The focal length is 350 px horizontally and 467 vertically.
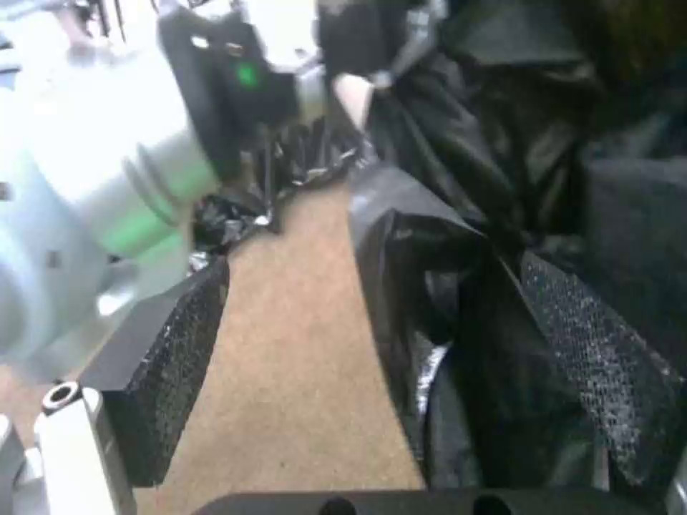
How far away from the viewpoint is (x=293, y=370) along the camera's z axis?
70.3cm

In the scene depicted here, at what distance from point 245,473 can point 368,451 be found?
0.720 feet

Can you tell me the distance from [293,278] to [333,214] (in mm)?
182

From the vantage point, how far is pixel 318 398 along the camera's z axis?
0.653 m

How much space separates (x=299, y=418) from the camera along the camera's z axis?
638 mm

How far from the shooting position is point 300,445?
609 millimetres

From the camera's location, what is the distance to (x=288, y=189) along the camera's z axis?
3.447 ft

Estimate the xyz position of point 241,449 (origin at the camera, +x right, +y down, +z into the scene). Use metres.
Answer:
(-0.190, 0.265, 0.635)

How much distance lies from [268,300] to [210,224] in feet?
0.946

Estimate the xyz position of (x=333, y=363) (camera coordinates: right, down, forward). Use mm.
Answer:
(-24, 158, 688)

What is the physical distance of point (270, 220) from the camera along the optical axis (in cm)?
95.8

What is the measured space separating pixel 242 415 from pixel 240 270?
327mm

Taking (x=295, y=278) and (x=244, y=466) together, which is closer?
(x=244, y=466)

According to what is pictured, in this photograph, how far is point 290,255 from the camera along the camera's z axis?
898 mm

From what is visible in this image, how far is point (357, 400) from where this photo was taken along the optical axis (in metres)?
0.633

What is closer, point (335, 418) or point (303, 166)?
point (335, 418)

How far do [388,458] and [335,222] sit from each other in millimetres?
486

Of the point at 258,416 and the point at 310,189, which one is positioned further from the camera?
the point at 310,189

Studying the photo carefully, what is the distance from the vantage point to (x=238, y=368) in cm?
74.5

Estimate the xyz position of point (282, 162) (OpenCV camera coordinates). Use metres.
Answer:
(-0.188, -0.213, 1.040)

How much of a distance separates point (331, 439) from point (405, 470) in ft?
0.431
